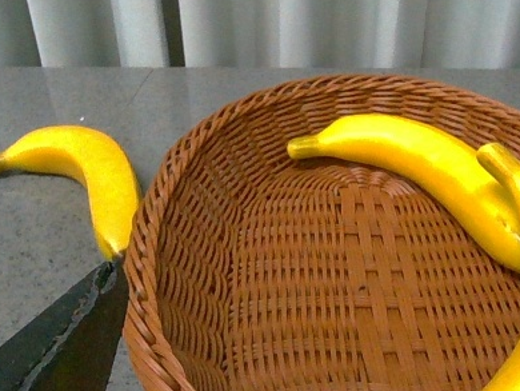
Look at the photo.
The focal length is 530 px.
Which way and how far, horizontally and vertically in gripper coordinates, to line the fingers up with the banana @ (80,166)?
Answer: Left 15 centimeters; down 13 centimeters.
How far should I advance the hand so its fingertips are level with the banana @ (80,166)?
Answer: 25 centimeters.
